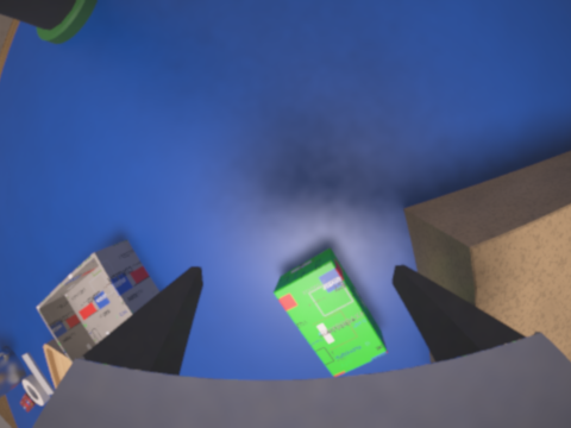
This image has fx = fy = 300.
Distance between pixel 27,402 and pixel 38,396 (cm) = 9.3 cm
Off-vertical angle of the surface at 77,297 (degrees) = 90°
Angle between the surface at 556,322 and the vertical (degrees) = 90°
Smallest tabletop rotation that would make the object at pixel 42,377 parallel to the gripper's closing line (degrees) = 60°
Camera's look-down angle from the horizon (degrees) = 78°
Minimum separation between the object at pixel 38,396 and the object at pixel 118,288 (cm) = 23.2 cm
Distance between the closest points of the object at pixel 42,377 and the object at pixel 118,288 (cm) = 19.9 cm
